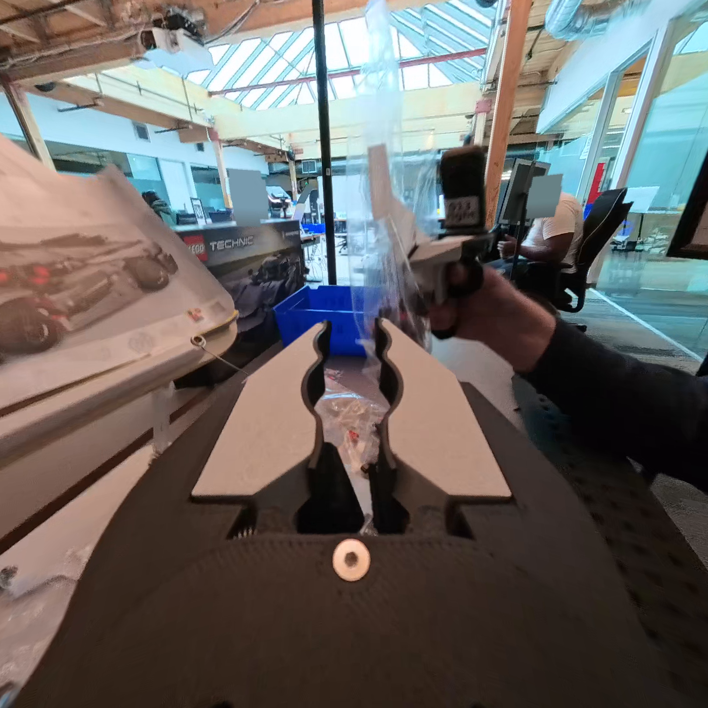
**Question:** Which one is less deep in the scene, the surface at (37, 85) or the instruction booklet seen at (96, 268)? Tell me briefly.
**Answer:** the instruction booklet seen at (96, 268)

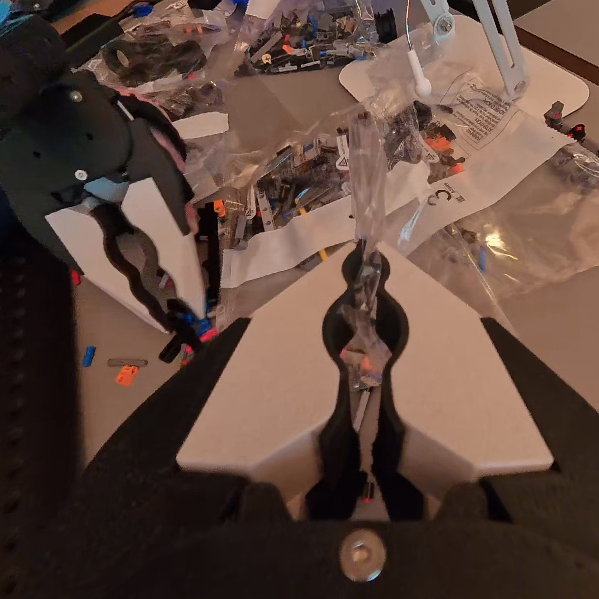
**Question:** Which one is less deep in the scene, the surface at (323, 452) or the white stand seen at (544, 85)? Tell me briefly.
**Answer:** the surface at (323, 452)

